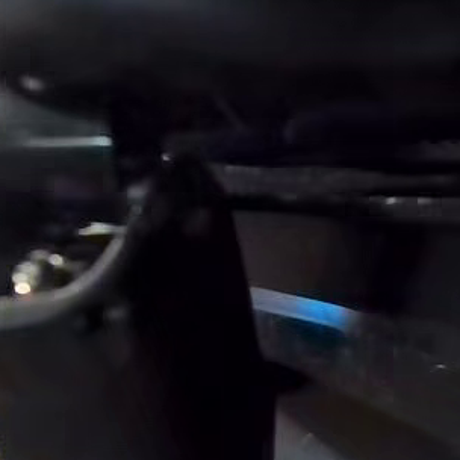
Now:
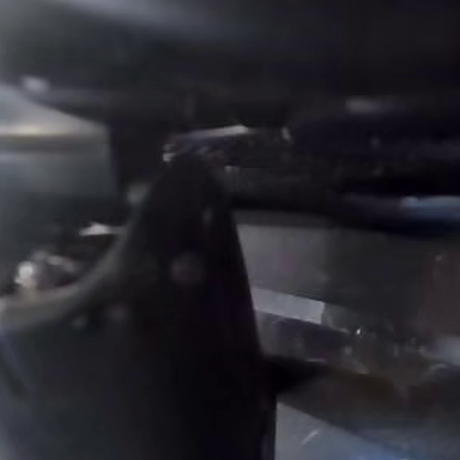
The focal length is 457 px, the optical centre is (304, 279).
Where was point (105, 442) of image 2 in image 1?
on the gripper
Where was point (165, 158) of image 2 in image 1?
on the gripper
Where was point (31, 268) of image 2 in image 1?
on the gripper
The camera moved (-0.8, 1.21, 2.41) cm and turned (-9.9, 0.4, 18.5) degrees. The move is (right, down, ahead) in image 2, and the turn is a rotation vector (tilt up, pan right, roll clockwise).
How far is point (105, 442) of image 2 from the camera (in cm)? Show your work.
In image 1: it moves with the camera, so can't triangulate
Depth ~ 6.0 cm
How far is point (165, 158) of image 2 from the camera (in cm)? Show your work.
In image 1: it moves with the camera, so can't triangulate
Depth ~ 5.8 cm
